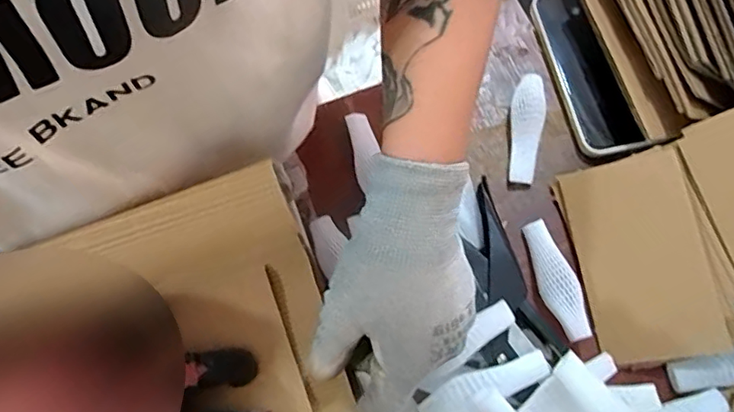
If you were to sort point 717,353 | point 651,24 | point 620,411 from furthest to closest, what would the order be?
point 651,24
point 717,353
point 620,411

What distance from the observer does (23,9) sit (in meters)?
0.162

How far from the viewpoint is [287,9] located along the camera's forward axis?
246 mm

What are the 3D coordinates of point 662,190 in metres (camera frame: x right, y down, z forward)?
(0.211, -0.011, 0.398)

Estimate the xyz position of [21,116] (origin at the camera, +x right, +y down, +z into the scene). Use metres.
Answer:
(-0.122, -0.032, 0.201)

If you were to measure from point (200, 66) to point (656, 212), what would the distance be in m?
0.328

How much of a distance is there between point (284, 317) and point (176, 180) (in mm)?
119

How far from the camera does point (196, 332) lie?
349 mm

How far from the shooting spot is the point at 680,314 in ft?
1.246

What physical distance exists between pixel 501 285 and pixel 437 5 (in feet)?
0.641

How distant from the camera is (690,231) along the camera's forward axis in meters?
0.388

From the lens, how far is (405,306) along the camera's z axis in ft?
0.933

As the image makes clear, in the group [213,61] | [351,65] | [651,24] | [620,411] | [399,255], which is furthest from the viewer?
[351,65]

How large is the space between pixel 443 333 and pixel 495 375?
97mm

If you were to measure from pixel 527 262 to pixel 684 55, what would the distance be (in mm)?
191

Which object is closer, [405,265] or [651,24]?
[405,265]

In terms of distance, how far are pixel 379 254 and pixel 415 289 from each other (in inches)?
1.00

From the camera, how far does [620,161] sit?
410 mm

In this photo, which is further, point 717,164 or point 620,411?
point 717,164

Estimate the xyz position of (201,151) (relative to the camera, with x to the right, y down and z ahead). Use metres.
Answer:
(-0.082, -0.027, 0.280)

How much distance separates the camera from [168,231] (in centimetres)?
32.3

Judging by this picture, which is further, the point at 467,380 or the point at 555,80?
the point at 555,80

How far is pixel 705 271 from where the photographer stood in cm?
38.0
